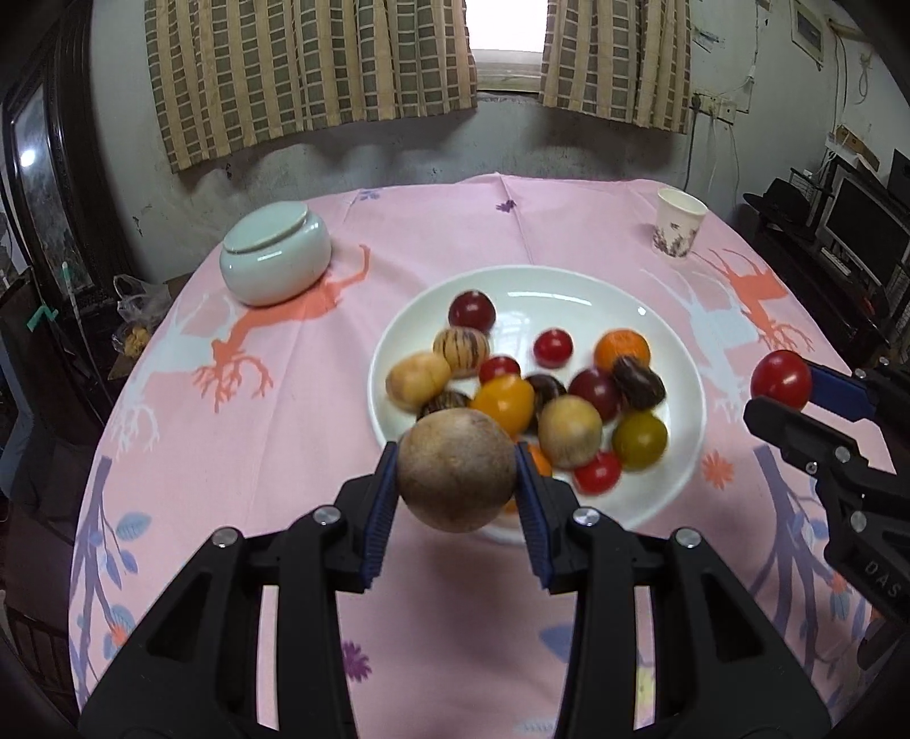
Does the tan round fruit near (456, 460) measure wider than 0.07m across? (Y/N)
N
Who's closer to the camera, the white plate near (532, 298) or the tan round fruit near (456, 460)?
The tan round fruit
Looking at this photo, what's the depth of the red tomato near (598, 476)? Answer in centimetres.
19.1cm
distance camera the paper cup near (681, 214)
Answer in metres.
0.331m
